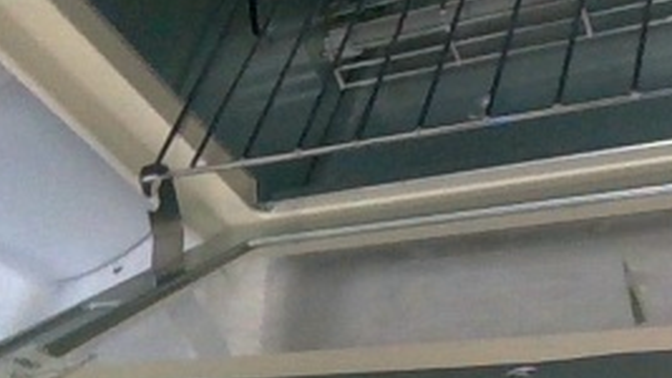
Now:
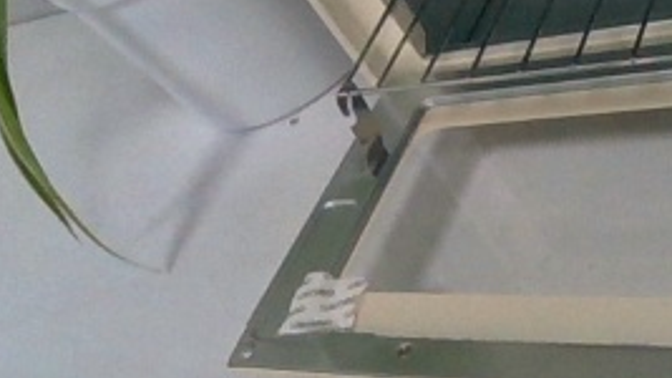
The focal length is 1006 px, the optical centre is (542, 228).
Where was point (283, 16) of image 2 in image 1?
[90, 157]
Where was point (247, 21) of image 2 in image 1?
[47, 167]
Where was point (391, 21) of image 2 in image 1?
[211, 174]
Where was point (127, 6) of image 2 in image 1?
out of view
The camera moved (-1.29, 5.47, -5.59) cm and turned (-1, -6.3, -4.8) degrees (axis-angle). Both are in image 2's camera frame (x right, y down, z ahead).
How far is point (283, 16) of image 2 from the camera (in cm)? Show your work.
In image 1: (90, 157)
Lens distortion: small
Corrected for the turn = (90, 157) rotated by (1, 6.3, 4.8) degrees = (224, 111)
Disparity in y = 111 - 16 = 95 px
Pixels from centre = 111 - 228 = -117 px
Depth = (focal length * move down - pixels from centre * move ahead) / disparity = (1006 * 5.47 - (-117) * (-5.59)) / 95 = (5502.82 - 654.03) / 95 = 4848.79 / 95 = 51.0 cm
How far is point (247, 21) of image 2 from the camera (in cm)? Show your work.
In image 1: (47, 167)
Lens distortion: small
Corrected for the turn = (47, 167) rotated by (1, 6.3, 4.8) degrees = (184, 118)
Disparity in y = 118 - 21 = 97 px
Pixels from centre = 118 - 228 = -110 px
Depth = (focal length * move down - pixels from centre * move ahead) / disparity = (1006 * 5.47 - (-110) * (-5.59)) / 97 = (5502.82 - 614.9) / 97 = 4887.92 / 97 = 50.4 cm
